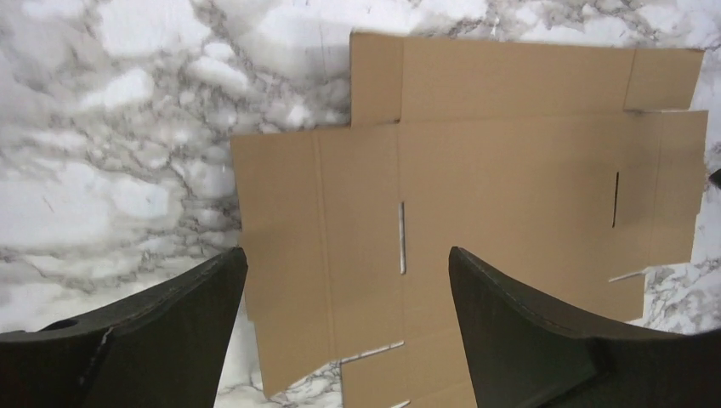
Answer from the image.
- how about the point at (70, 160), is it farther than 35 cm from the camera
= no
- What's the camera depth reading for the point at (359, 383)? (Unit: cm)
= 30.1
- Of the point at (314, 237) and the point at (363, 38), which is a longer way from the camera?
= point at (314, 237)
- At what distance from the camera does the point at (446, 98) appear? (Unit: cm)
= 29.1
